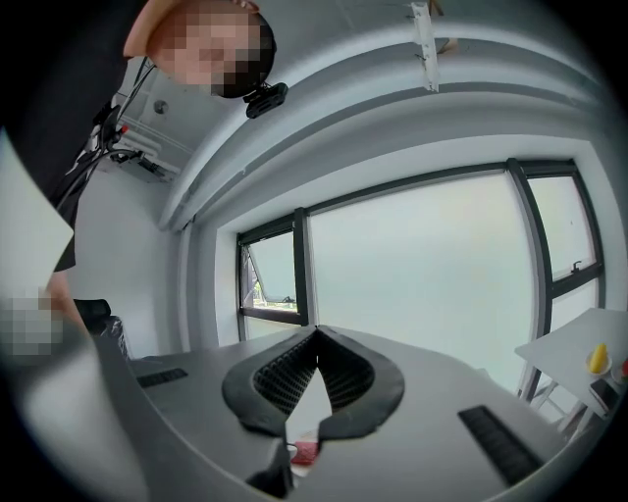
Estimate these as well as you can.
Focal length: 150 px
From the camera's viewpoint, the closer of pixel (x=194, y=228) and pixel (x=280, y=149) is pixel (x=280, y=149).
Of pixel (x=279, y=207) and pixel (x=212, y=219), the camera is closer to pixel (x=279, y=207).
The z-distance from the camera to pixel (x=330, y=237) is 1.109 metres.
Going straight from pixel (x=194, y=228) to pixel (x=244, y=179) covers 1.281 metres.
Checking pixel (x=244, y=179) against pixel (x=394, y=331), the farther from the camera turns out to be pixel (x=244, y=179).
